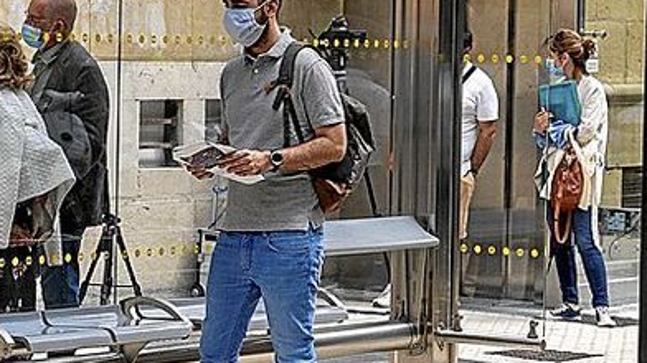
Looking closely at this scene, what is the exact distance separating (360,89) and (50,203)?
6.49 feet

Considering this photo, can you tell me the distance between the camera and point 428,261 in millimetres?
11988

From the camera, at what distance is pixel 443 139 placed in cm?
1197

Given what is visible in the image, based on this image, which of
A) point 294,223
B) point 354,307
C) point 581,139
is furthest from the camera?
point 581,139

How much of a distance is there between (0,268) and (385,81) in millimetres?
2552

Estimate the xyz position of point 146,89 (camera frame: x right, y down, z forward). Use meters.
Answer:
(-0.79, -0.41, 10.65)

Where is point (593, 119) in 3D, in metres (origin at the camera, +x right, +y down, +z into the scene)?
(1.74, -0.40, 15.51)

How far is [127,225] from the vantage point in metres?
10.6

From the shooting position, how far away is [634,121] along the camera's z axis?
60.2ft

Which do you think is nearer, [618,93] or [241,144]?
[241,144]

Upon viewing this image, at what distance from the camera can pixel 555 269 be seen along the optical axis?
640 inches

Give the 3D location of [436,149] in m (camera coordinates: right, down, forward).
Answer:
(0.56, -0.16, 11.96)

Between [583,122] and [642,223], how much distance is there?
165 centimetres

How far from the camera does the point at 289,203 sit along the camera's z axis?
30.2 feet

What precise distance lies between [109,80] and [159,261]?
0.86 meters

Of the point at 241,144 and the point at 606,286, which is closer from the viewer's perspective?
the point at 241,144

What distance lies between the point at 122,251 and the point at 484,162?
3.93 meters

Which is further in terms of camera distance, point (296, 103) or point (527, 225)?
point (527, 225)

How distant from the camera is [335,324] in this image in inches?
454

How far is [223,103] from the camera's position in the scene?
373 inches

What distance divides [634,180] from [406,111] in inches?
259

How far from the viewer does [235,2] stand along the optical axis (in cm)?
927

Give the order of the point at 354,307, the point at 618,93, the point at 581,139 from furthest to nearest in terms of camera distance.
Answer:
the point at 618,93
the point at 581,139
the point at 354,307
